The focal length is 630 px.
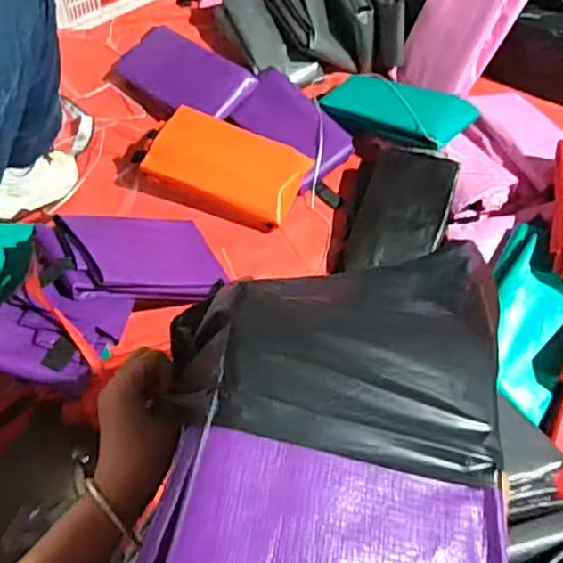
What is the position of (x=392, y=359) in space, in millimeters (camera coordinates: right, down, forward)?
(67, 46, 392)

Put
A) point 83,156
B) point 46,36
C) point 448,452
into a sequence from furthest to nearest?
1. point 83,156
2. point 46,36
3. point 448,452

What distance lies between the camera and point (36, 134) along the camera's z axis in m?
1.11

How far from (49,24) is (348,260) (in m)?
0.66

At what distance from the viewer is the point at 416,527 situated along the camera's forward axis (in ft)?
1.14

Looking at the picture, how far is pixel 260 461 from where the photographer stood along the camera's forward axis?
1.117ft

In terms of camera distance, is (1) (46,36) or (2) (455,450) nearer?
(2) (455,450)

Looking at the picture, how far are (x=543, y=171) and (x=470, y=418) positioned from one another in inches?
41.67

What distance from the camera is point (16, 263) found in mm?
1102

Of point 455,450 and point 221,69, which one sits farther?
point 221,69

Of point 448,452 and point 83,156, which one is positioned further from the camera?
point 83,156

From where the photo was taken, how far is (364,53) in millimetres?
1508

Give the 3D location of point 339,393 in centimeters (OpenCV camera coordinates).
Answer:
(3.3, 6.3, 37.3)

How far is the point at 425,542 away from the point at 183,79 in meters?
1.27

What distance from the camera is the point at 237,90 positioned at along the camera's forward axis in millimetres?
1389

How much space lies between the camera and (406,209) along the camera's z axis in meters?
1.23

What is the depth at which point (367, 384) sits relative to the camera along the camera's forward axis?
381 millimetres

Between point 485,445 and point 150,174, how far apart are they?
3.352 feet

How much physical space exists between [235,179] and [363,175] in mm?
279

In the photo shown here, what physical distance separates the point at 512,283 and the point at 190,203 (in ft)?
2.09

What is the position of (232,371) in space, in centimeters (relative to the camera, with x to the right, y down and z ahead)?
(-2.8, 5.0, 36.4)

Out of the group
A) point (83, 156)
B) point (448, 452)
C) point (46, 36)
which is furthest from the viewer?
point (83, 156)

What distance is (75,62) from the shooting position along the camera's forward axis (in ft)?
5.03
